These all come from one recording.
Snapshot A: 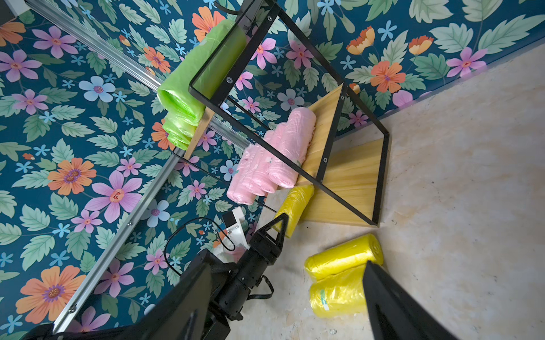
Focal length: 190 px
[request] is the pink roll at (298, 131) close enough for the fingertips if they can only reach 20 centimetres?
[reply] no
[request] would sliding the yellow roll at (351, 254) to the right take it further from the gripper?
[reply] yes
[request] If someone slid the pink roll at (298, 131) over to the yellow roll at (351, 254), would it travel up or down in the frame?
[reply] down
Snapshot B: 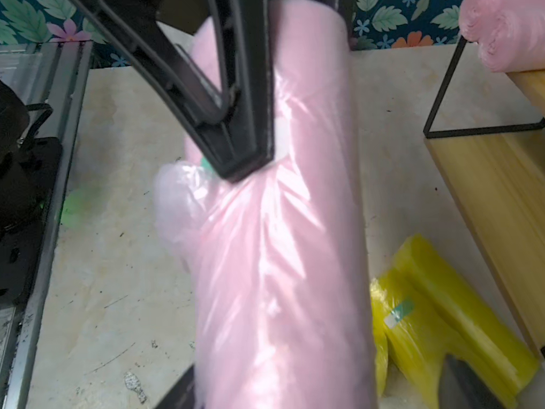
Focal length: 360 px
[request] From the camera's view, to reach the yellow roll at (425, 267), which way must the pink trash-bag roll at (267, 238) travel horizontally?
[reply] right
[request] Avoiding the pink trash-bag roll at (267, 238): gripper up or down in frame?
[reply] down
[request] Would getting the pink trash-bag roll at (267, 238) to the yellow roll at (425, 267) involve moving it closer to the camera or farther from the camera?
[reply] farther
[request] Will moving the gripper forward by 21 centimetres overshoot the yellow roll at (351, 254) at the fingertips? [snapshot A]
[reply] yes
